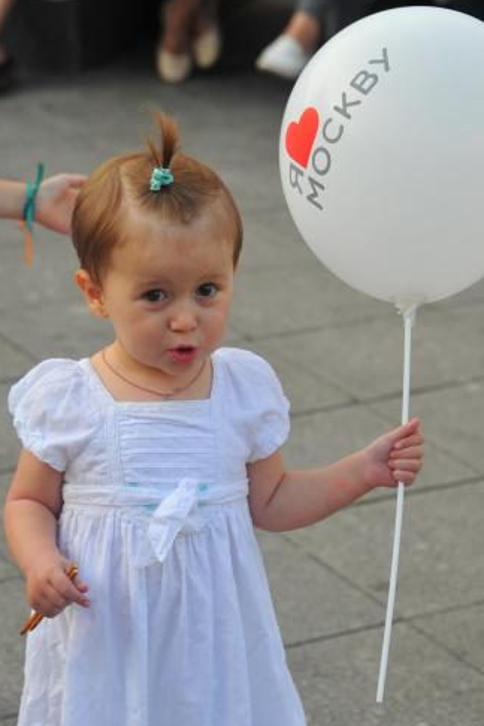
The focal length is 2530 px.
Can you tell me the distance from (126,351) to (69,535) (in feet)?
0.97

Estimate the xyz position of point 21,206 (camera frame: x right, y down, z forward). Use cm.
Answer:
(-42, -30, 487)

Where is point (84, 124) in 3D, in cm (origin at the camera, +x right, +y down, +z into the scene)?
(-71, -107, 1135)

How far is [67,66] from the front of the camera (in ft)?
41.6

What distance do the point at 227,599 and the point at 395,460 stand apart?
352 millimetres

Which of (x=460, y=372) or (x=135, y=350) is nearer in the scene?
(x=135, y=350)

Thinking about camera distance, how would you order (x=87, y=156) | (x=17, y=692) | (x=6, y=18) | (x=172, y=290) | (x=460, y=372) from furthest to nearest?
(x=6, y=18)
(x=87, y=156)
(x=460, y=372)
(x=17, y=692)
(x=172, y=290)

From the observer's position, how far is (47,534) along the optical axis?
384 cm

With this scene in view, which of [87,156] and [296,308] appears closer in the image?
[296,308]

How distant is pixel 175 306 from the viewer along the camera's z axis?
12.2 feet

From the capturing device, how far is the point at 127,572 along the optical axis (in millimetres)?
3814

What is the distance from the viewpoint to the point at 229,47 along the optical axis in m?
13.4

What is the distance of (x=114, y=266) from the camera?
149 inches

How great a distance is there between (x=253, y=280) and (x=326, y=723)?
3802 millimetres

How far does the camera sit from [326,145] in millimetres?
4005

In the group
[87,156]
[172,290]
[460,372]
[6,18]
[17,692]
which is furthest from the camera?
[6,18]

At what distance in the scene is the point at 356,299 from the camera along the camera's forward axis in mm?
8498

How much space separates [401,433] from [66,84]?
8.64 m

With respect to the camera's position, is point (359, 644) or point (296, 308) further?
point (296, 308)

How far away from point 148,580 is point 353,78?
0.86 m

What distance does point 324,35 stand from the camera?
1235 cm

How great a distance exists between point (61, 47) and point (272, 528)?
28.9ft

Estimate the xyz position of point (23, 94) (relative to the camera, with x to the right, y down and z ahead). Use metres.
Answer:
(-1.04, -1.28, 12.10)
